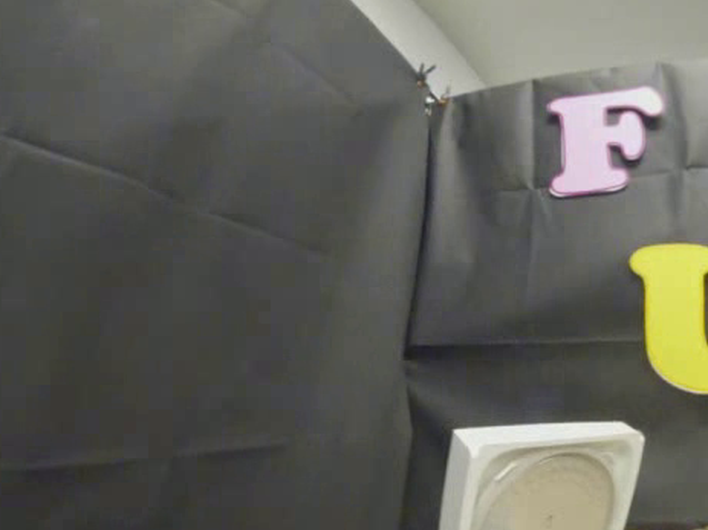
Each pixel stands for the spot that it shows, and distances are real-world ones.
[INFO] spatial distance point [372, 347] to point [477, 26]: 257 centimeters
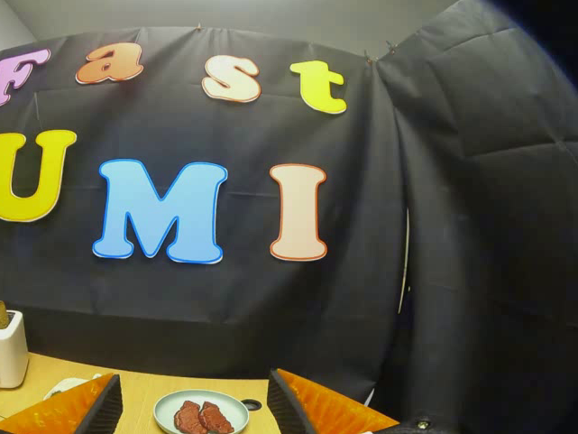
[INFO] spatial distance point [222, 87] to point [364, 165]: 52 centimeters
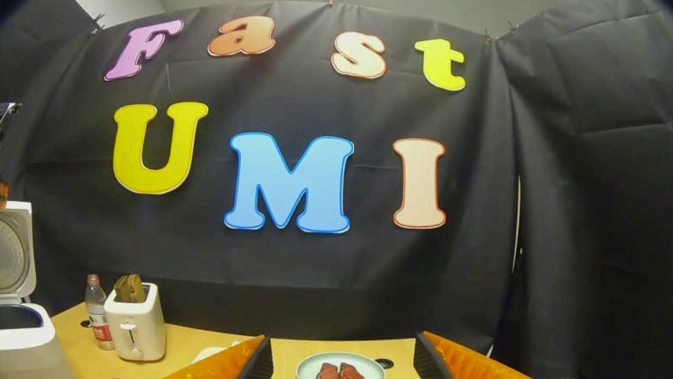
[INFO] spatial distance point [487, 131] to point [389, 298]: 70 centimeters
